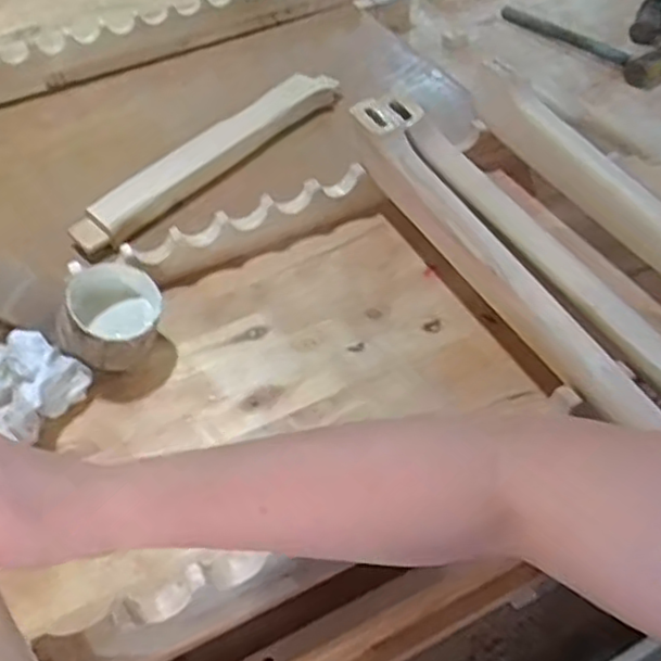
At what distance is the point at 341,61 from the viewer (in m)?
1.053

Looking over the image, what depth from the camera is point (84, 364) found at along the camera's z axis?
0.629 m

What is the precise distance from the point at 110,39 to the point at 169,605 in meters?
0.808

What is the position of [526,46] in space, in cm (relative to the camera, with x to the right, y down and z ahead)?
(34.8, -50.4, 132.0)

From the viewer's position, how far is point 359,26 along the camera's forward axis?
3.570 ft

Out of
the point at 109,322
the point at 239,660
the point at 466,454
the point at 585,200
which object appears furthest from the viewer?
the point at 585,200

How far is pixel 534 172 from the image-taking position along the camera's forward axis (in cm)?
76.0

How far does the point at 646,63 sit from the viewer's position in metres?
1.188

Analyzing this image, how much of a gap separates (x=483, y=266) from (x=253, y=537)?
338 mm

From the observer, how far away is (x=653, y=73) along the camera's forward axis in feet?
3.896

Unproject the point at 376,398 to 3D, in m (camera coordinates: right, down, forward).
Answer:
(0.038, 0.056, 0.617)

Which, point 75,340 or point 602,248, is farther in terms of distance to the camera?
point 602,248

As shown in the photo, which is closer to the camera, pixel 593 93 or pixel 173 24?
pixel 173 24

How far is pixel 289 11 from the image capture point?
1.084 m

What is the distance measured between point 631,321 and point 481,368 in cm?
12.3

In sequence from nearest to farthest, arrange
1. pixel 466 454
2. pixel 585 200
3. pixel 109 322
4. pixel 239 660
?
pixel 466 454 < pixel 239 660 < pixel 109 322 < pixel 585 200

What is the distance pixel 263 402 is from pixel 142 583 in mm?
174

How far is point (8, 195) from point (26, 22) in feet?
1.333

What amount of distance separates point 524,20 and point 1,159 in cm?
94.7

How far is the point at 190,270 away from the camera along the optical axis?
0.699 meters

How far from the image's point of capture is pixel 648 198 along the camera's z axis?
0.641 m

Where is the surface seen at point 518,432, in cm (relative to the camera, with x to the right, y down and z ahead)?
(9.0, 4.9, 36.3)

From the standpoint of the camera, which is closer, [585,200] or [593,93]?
[585,200]
